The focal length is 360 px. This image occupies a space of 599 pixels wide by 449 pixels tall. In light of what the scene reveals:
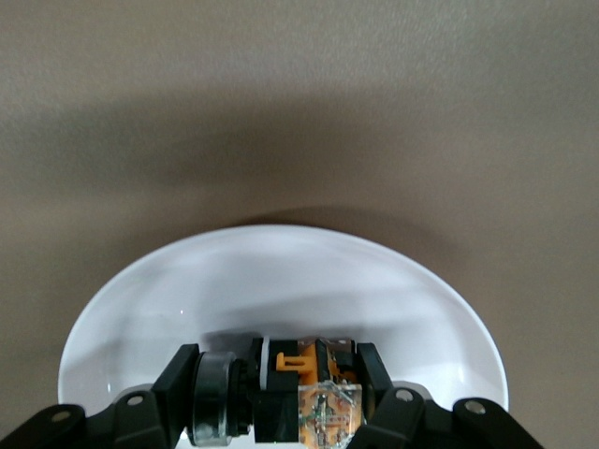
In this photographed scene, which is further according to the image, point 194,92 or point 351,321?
point 351,321

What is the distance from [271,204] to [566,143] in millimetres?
107

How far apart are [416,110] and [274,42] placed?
0.053 metres

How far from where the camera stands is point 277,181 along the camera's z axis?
13.3cm

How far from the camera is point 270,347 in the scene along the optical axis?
0.144m

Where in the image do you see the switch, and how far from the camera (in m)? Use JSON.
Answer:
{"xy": [309, 387], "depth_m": 0.127}

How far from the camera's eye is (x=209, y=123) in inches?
4.99

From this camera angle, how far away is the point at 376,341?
0.151 m

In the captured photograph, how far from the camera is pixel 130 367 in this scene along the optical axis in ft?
0.516

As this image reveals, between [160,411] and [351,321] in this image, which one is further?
[351,321]

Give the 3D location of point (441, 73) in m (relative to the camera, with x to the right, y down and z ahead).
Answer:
(0.046, -0.051, 0.119)

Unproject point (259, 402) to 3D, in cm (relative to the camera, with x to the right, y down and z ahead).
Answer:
(-1.5, 6.1, 12.5)

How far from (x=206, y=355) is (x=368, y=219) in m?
0.082

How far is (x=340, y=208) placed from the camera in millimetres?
136

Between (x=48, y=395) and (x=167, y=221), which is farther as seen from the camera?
(x=48, y=395)

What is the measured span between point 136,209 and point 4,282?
0.070 m

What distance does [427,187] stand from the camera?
0.133 m

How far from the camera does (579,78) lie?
0.119m
